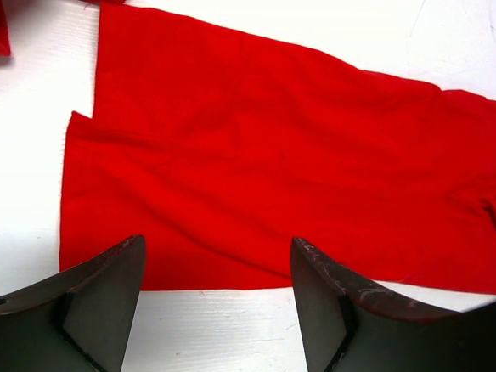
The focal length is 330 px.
Is the gripper lined up with the red cloth at pixel 229,143 to within 0.04 m?
No.
Estimate how much forward motion is left before the fingertips draw even with the red cloth at pixel 229,143. Answer in m. A rough figure will do.
0.13 m.
